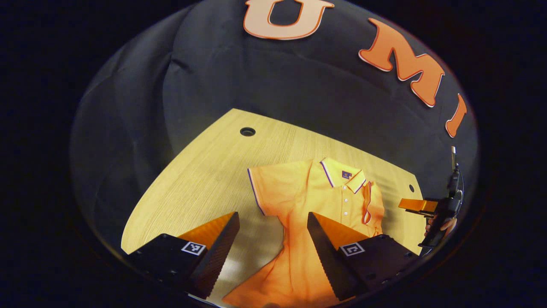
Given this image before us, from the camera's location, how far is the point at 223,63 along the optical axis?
1.276 ft

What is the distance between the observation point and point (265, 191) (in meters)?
0.315

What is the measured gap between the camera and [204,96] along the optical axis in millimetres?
474

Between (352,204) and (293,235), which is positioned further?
(352,204)

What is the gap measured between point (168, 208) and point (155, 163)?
0.430 m

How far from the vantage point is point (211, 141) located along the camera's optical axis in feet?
1.311

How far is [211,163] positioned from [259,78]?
0.382 m

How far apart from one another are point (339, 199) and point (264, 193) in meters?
0.202

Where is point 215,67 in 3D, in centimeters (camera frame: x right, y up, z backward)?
(-22.3, 39.4, -39.3)

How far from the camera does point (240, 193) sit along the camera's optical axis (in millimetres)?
298

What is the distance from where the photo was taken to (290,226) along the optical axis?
25.4cm

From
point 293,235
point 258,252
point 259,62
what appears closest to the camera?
point 258,252

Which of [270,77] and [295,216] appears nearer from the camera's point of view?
[295,216]

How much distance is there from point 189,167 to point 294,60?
49.3cm

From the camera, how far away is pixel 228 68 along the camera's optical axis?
408 millimetres

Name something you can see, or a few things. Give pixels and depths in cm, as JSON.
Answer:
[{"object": "orange polo shirt", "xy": [316, 201], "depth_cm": 30.3}, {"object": "wooden table", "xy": [200, 171], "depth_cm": 31.4}]

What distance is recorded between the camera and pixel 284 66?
1.227 ft

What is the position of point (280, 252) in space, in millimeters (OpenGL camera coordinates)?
(17, -216, -210)
